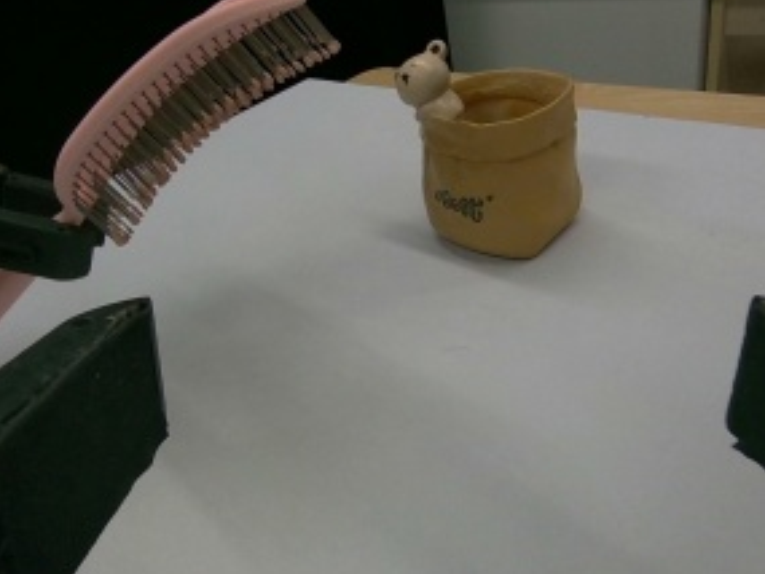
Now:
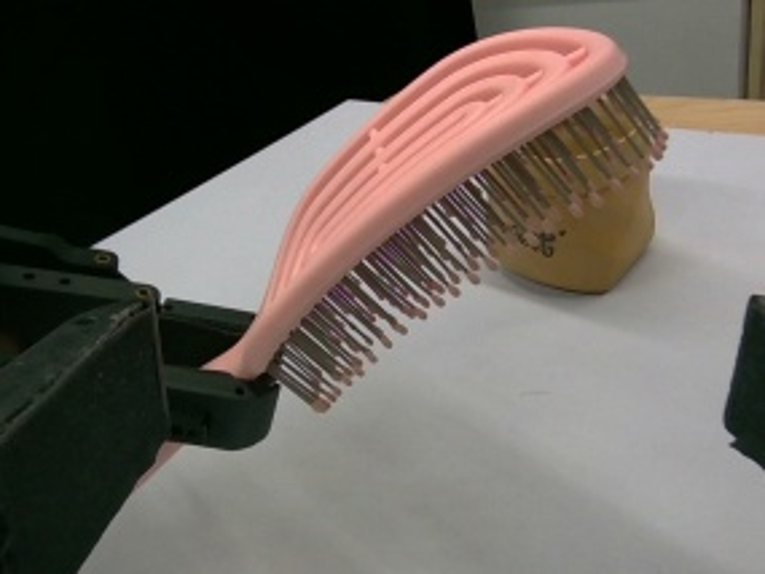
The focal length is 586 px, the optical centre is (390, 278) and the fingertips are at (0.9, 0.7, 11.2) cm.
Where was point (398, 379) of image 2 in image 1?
[322, 331]
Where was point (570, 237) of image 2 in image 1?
[498, 203]
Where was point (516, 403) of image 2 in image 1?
[435, 356]
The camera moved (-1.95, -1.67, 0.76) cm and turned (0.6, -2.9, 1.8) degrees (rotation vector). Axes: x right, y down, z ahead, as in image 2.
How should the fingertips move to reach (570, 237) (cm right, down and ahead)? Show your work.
Match in image 1: (498, 203)
Lens distortion: small
Corrected for the turn = (498, 203) rotated by (-0.6, 2.9, -1.8) degrees = (526, 205)
Disparity in x = 526 - 570 = -44 px
Pixels from centre = 526 - 390 = 136 px
Depth = (focal length * move right - pixels from centre * move ahead) / disparity = (586 * (-1.95) - 136 * 0.76) / (-44) = (-1142.7 - 103.36) / (-44) = -1246.06 / (-44) = 28.3 cm
Right of the camera = (x - centre x) * depth / focal length = (570 - 390) * 28.3 / 586 = 8.7 cm
Down from the camera = (y - centre y) * depth / focal length = (237 - 278) * 28.3 / 586 = -2.0 cm
Offset = (right, down, depth) - fingertips = (8.7, -2.0, 28.3) - (0.9, 0.7, 11.2) = (7.8, -2.7, 17.1) cm
Between the fingers? no
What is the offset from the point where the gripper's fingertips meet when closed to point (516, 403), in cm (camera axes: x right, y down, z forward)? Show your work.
Match in image 1: (435, 356)
Lens distortion: small
Corrected for the turn = (435, 356) rotated by (-0.6, 2.9, -1.8) degrees = (468, 361)
Disparity in x = 468 - 516 = -48 px
Pixels from centre = 468 - 390 = 78 px
Depth = (focal length * move right - pixels from centre * move ahead) / disparity = (586 * (-1.95) - 78 * 0.76) / (-48) = (-1142.7 - 59.28) / (-48) = -1201.98 / (-48) = 25.0 cm
Right of the camera = (x - centre x) * depth / focal length = (516 - 390) * 25.0 / 586 = 5.4 cm
Down from the camera = (y - centre y) * depth / focal length = (403 - 278) * 25.0 / 586 = 5.3 cm
Offset = (right, down, depth) - fingertips = (5.4, 5.3, 25.0) - (0.9, 0.7, 11.2) = (4.5, 4.6, 13.8) cm
Between the fingers? no
